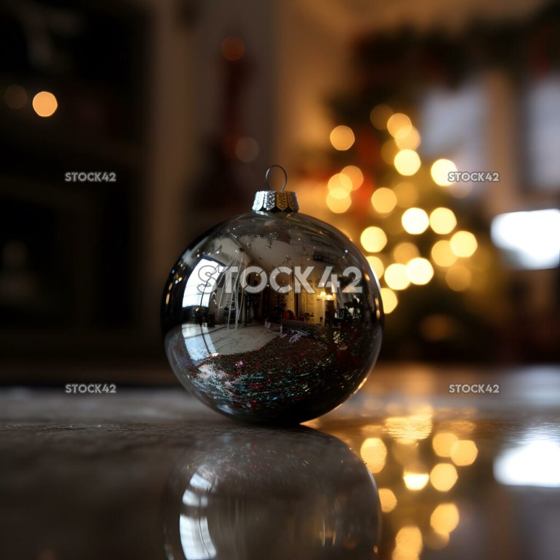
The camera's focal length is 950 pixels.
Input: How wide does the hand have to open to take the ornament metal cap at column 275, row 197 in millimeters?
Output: Approximately 16 mm.
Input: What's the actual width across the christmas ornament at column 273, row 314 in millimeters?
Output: Approximately 75 mm.
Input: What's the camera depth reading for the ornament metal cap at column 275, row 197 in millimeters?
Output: Approximately 346 mm.
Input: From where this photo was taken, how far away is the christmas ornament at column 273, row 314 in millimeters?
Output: Approximately 321 mm.
